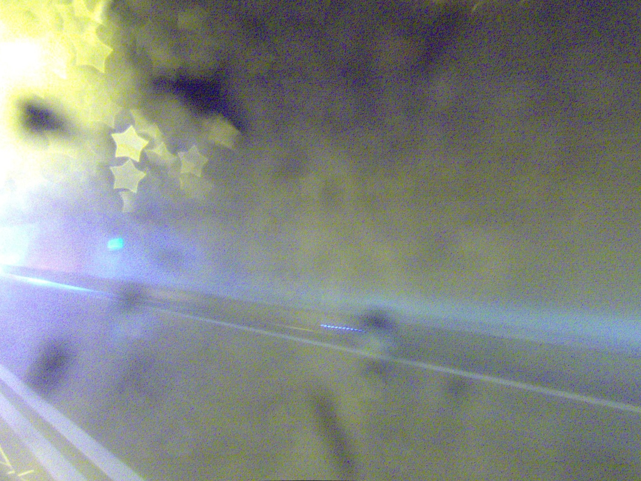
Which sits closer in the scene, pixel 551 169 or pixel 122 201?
pixel 551 169

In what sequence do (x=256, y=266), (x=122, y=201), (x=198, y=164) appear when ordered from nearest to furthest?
(x=256, y=266) < (x=198, y=164) < (x=122, y=201)

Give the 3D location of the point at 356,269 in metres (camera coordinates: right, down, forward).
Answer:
(0.68, 0.53, 7.52)

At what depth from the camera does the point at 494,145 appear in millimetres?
5921

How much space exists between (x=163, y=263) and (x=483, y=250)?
31.4 feet

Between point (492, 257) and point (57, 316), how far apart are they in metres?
8.39

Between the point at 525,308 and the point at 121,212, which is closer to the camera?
the point at 525,308

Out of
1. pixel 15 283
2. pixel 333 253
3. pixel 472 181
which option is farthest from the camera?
pixel 15 283

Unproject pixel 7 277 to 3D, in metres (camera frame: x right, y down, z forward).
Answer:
(-14.56, 1.69, 18.21)

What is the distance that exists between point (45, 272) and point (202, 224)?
43.3 feet

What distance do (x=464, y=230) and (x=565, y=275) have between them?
147 cm

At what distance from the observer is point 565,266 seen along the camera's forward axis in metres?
5.39

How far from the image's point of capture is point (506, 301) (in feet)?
19.0

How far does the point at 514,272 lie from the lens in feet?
19.0

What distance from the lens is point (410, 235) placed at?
6928 mm

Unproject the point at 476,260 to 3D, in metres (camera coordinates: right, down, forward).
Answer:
(2.35, 0.29, 6.12)

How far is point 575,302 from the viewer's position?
17.2 feet

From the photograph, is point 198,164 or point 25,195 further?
point 25,195

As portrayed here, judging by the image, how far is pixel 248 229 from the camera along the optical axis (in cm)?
967

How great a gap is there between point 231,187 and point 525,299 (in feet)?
22.8

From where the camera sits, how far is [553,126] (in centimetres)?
540

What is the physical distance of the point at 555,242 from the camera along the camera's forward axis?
5474 millimetres

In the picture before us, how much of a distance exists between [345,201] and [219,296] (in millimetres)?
4357
